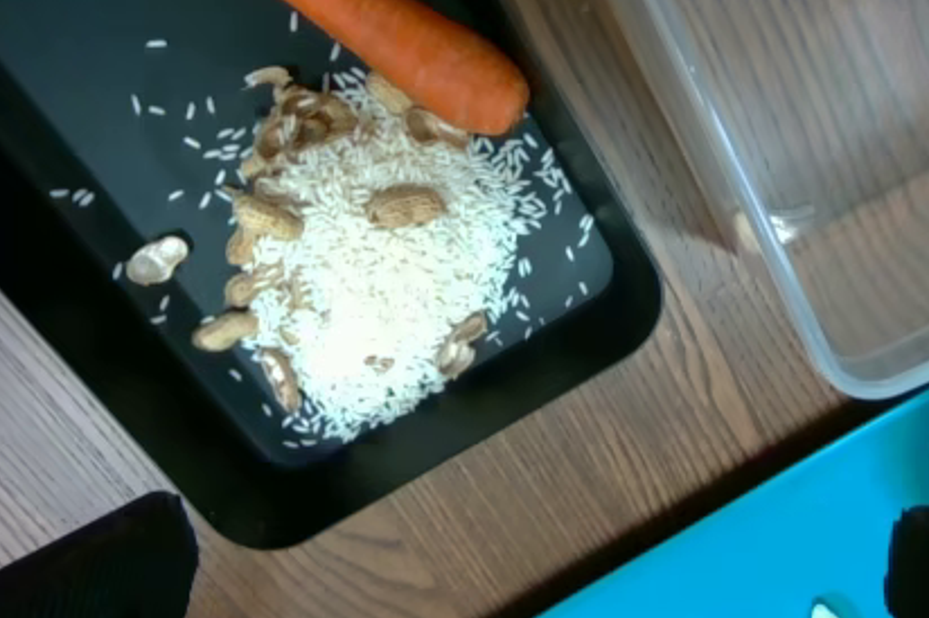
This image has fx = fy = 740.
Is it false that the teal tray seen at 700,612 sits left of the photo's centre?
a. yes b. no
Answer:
a. yes
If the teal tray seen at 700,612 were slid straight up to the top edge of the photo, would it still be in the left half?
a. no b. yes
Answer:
a. no
